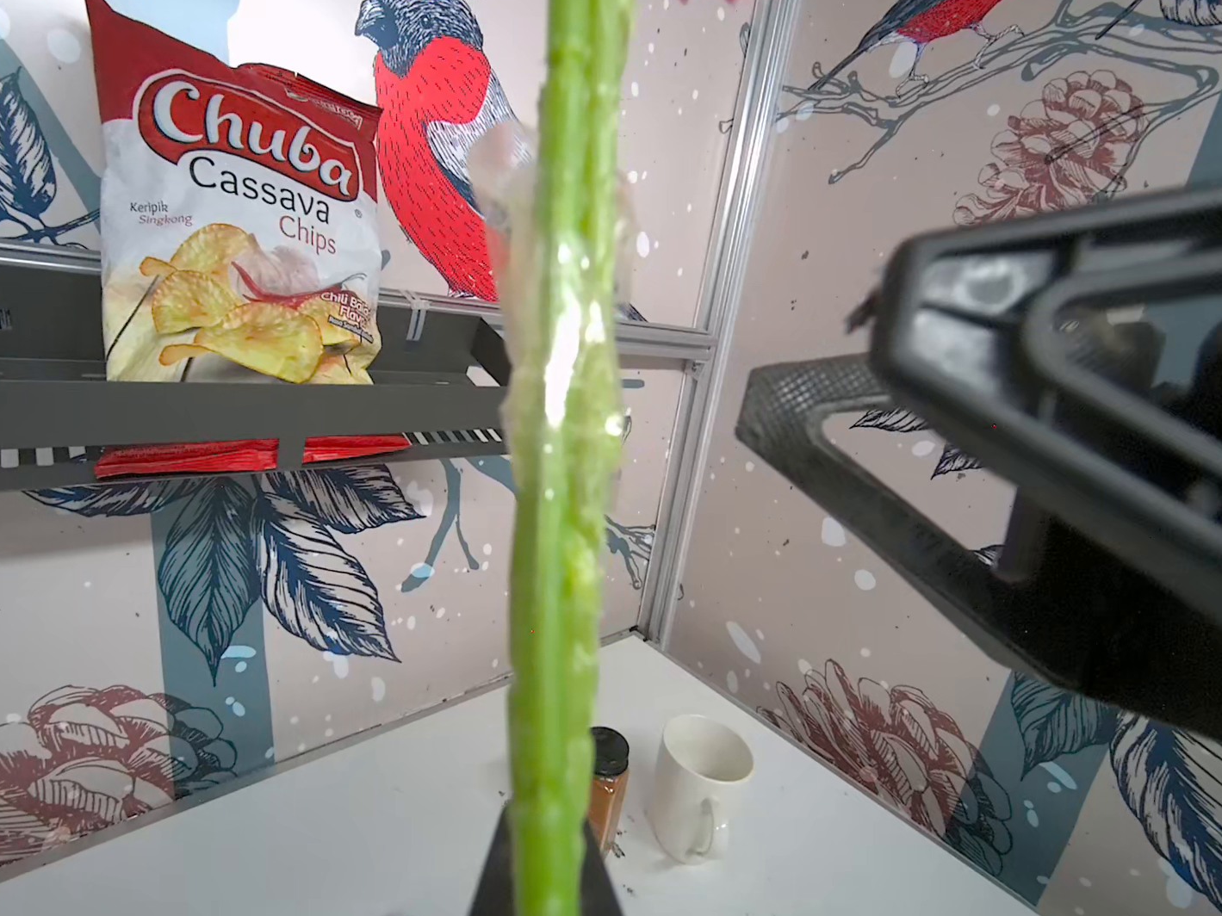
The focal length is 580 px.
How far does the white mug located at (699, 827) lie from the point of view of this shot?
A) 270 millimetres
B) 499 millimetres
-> B) 499 millimetres
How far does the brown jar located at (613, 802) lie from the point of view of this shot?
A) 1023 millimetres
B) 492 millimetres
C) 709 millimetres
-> B) 492 millimetres
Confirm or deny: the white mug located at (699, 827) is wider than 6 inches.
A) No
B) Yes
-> A) No
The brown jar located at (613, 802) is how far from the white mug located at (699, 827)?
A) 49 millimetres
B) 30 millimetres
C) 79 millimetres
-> C) 79 millimetres
